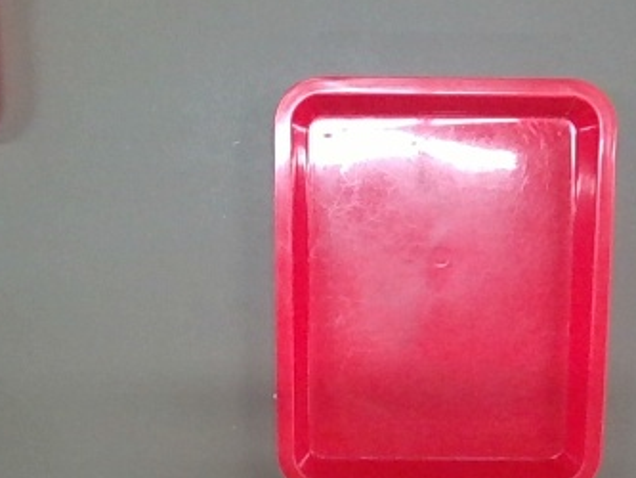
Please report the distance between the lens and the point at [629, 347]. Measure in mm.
590mm
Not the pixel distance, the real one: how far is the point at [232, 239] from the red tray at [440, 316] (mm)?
182mm
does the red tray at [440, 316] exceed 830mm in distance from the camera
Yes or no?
no
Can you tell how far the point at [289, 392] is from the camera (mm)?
586mm
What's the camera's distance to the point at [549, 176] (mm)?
594mm
